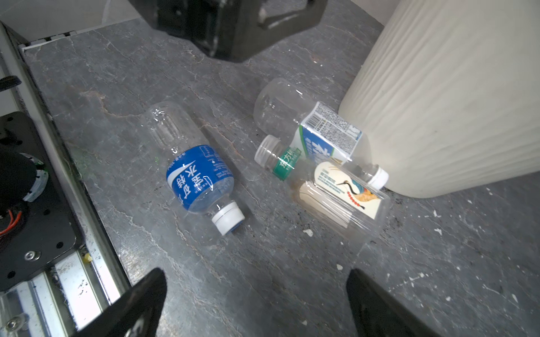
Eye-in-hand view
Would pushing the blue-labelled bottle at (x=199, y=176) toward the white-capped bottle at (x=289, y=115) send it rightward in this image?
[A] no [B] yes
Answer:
[B]
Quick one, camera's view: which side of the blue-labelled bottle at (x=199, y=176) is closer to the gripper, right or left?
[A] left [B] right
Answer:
[B]
